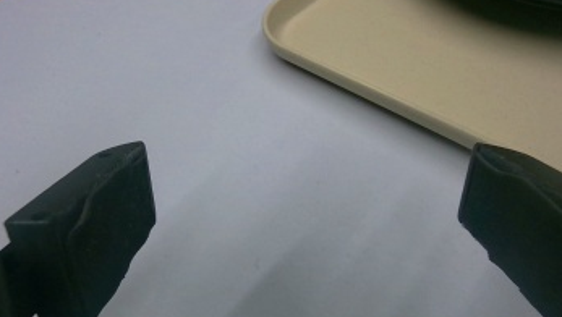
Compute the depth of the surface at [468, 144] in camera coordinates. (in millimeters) Close to 141 mm.
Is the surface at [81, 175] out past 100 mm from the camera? No
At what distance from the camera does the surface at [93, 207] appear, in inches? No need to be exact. Around 3 in.
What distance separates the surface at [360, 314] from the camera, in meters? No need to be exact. Estimated at 0.11 m.
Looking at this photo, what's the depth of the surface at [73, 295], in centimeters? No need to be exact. The surface at [73, 295] sits about 6 cm away.
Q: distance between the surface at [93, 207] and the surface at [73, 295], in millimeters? About 16 mm apart.
